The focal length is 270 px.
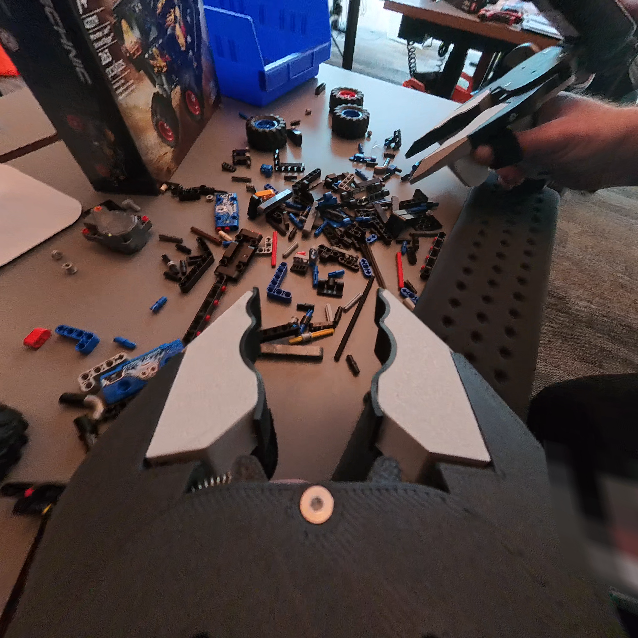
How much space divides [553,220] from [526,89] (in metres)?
0.136

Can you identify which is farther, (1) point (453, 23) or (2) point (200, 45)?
(1) point (453, 23)

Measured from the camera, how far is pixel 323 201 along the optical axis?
30.0 centimetres

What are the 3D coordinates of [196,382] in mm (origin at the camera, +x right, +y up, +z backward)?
(-36, -19, -79)

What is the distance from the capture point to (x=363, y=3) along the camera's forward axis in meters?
3.414

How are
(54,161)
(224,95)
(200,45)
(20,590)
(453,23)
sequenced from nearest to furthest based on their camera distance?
1. (20,590)
2. (54,161)
3. (200,45)
4. (224,95)
5. (453,23)

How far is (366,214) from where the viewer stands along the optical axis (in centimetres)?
30.4

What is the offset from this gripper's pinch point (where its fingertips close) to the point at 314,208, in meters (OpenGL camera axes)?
(-0.005, 0.107, -0.147)

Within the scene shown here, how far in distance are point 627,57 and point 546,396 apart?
0.298m

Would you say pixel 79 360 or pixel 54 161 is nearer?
pixel 79 360

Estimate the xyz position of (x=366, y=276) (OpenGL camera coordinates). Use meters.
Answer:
(0.046, 0.042, -0.262)

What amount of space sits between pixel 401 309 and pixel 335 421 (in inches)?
4.38

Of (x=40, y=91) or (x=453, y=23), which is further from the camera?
(x=453, y=23)

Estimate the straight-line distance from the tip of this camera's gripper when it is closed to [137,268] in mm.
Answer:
201

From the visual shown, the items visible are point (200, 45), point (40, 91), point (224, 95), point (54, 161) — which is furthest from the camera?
point (224, 95)

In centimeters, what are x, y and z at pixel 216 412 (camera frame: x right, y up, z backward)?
(-2.7, -2.5, -7.0)

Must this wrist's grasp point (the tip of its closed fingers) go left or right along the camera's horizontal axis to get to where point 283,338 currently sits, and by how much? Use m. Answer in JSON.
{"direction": "left", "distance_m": 0.029}

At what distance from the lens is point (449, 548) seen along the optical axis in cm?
4.4

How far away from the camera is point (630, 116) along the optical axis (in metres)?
0.246

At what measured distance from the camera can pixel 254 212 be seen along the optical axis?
11.49 inches

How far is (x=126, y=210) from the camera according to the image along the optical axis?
29.2 centimetres

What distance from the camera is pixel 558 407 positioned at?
0.719ft

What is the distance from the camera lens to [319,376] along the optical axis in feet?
0.681

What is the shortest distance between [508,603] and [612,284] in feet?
6.133

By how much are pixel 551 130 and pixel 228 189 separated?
0.340m

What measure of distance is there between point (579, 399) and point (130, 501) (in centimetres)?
29.3

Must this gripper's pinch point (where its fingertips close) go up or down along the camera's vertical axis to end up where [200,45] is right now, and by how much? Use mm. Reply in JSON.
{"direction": "up", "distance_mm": 347}
